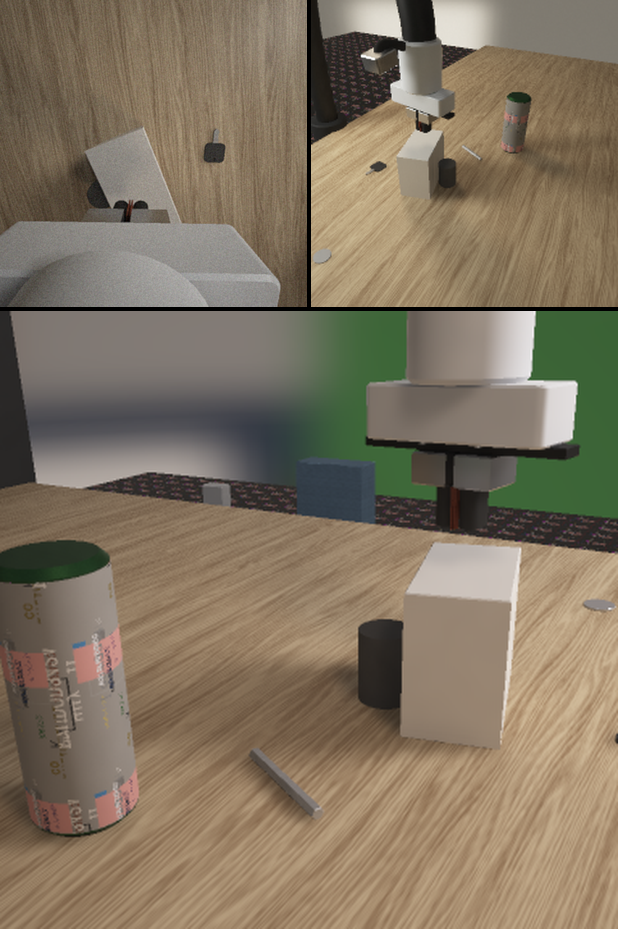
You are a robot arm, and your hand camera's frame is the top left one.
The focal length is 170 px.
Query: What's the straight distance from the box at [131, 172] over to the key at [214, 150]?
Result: 14.0 centimeters.
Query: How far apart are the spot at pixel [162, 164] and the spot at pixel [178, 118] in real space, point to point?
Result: 6.8 centimeters.
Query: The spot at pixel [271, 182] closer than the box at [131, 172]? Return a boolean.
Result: False
